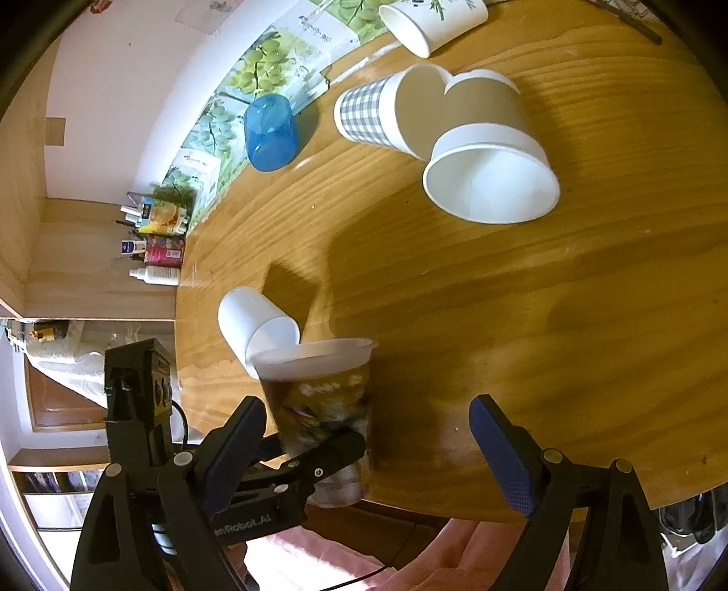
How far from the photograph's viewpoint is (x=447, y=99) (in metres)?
0.12

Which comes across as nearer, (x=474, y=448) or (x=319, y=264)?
(x=474, y=448)

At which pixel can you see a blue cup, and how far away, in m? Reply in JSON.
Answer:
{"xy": [270, 132], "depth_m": 0.245}

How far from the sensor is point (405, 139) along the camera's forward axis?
141 mm

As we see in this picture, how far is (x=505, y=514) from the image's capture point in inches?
5.59

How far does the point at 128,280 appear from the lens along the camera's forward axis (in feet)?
1.58

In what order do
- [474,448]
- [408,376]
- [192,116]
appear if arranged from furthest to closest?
[192,116]
[408,376]
[474,448]

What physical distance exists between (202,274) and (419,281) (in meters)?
0.43

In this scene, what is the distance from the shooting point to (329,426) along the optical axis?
0.503 ft

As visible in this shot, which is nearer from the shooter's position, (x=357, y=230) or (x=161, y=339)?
(x=357, y=230)

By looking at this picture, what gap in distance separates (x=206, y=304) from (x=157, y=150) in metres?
0.34

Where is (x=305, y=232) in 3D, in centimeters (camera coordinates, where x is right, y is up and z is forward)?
(-6.3, 8.7, 26.6)

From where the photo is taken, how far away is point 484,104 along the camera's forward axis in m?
0.10

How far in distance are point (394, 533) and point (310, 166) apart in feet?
3.56

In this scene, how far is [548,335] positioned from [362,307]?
137 mm

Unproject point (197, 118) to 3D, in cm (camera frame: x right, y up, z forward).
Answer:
(-29.6, 35.0, 32.2)

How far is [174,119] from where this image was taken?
0.992 ft

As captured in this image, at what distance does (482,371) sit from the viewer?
162 millimetres
